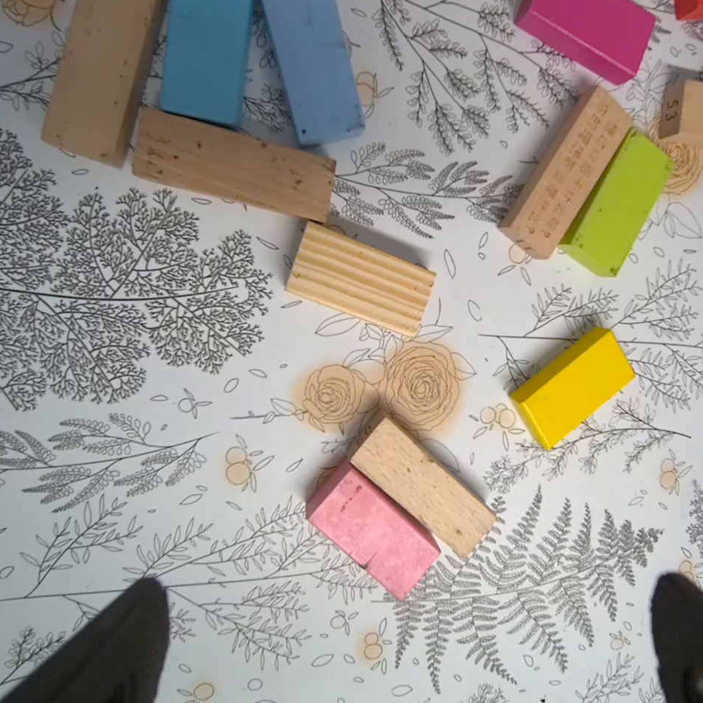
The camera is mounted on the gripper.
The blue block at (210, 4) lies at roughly seven inches from the camera.
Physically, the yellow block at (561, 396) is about two inches in length.
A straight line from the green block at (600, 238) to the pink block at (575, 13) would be four inches long.
